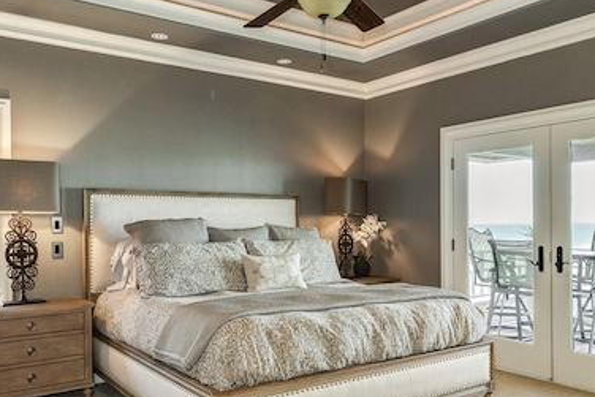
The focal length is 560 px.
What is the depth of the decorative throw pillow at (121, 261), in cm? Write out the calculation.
Edge pixels: (125, 240), (122, 289)
Real size ~ 37.5 cm
Size in pixels = sqrt((125 - 122)**2 + (289 - 240)**2) = 49 px
Depth = focal length * real size / size in pixels = 560 * 37.5 / 49 = 428.6 cm
